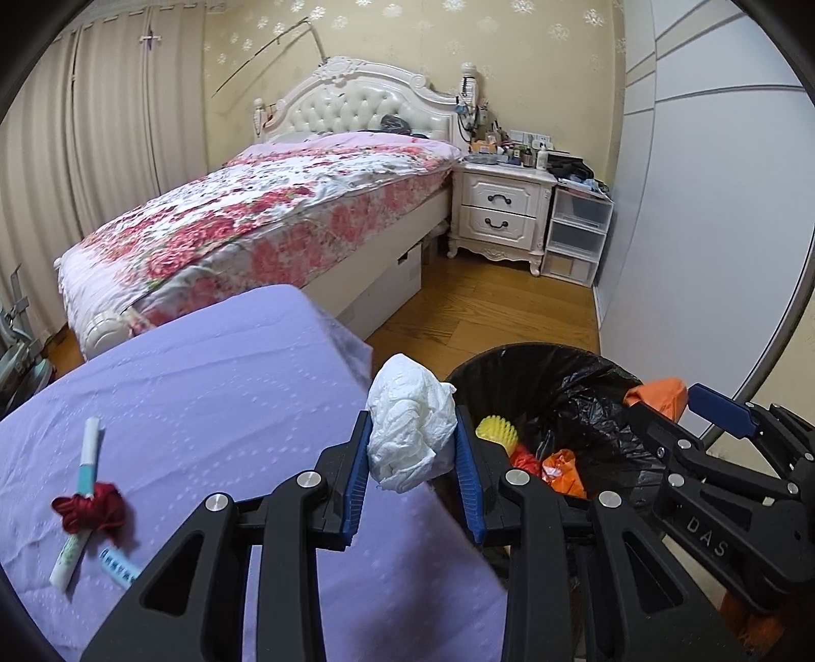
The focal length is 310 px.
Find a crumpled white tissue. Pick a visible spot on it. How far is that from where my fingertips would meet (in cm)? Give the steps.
Where the fingertips would meet: at (411, 423), depth ≈ 13.1 cm
Crumpled white tissue: at (410, 422), depth ≈ 9.9 cm
Ahead = object depth - fingertip depth = 9.9 - 13.1 = -3.2 cm
Right of the fingertips ≈ 0.0 cm
Down from the fingertips ≈ -0.9 cm
Total distance = √(ahead² + right² + down²) = √((-3.2)² + 0.0² + (-0.9)²) = 3.3 cm
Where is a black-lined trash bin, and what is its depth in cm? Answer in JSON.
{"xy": [601, 402], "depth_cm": 32.2}
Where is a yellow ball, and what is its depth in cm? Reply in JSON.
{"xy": [496, 431], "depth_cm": 30.0}
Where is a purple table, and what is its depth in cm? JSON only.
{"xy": [203, 386], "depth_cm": 20.2}
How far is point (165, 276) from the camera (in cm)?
40.1
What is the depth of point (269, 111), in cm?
192.4
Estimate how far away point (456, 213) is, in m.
1.573
